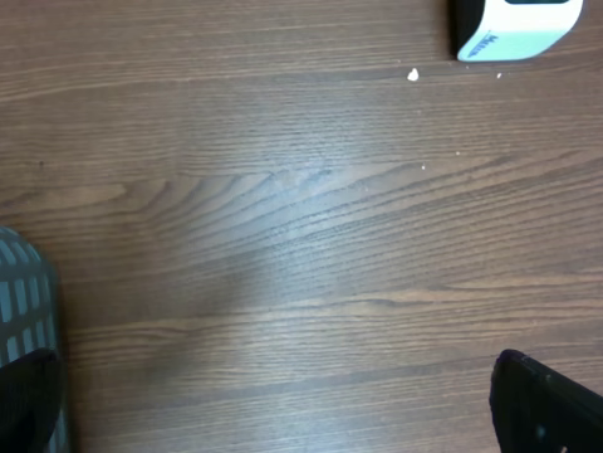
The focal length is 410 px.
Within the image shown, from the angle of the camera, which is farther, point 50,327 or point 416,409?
point 416,409

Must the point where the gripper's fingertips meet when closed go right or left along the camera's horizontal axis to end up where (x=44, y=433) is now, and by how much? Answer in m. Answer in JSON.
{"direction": "left", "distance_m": 0.046}

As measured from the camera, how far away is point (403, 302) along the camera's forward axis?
0.40 m

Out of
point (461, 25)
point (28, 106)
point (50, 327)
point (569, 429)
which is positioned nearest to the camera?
point (569, 429)

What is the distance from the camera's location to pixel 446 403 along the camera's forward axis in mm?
402

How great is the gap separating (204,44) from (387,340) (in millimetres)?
324

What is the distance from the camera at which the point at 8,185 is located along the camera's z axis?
33.6 cm

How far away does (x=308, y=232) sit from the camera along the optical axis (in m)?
0.38

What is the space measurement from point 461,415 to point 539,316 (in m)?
0.12

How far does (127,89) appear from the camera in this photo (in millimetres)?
355

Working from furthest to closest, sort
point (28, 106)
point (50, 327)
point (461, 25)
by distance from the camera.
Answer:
1. point (461, 25)
2. point (28, 106)
3. point (50, 327)

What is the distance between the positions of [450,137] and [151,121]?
0.28 metres

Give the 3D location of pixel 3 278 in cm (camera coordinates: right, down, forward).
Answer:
(-17.7, 3.1, 22.7)

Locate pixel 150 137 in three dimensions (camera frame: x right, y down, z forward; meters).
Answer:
(-0.137, -0.080, 0.358)

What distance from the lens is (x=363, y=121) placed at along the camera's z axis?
1.287 ft

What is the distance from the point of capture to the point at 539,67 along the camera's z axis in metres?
0.42

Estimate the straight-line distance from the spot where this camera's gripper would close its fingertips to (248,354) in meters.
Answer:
0.29

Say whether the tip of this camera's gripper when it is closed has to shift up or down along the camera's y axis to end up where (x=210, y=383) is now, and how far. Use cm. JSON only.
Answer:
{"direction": "down", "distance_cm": 10.8}

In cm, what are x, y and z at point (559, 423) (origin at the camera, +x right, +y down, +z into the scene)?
(4.5, 3.4, 7.4)

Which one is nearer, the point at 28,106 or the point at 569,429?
the point at 569,429

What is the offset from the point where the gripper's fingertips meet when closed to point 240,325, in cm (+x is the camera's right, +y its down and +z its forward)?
(-4.8, 5.6, 27.4)

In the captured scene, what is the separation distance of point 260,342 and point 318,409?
8.3 centimetres

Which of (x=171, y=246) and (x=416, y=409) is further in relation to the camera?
(x=416, y=409)

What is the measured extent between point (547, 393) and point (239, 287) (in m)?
0.31

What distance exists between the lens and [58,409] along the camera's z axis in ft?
0.29

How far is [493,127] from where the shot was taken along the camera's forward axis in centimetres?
41.5

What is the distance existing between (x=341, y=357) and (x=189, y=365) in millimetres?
140
